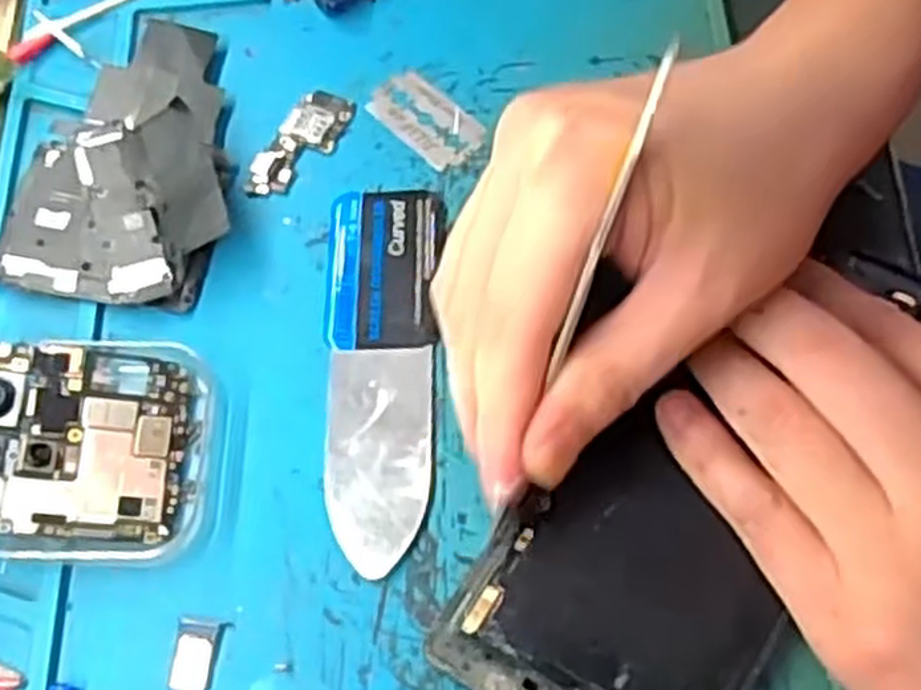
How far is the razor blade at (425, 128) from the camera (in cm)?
32.4
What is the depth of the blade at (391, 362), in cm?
28.9
